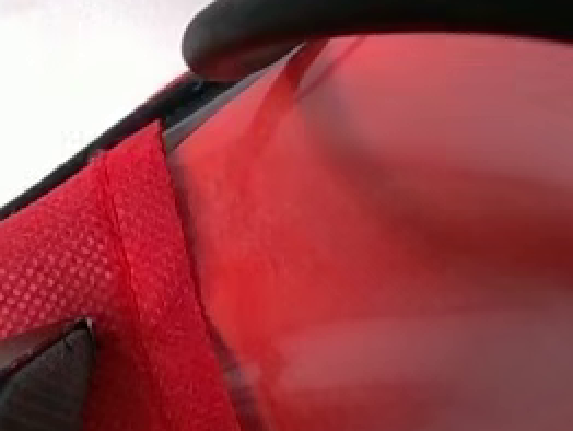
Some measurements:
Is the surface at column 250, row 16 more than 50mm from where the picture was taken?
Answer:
Yes
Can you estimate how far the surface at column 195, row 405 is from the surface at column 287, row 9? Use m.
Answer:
0.046m
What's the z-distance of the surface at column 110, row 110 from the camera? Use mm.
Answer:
131mm
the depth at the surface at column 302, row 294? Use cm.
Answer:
10.3cm
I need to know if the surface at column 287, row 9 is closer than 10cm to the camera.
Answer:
Yes
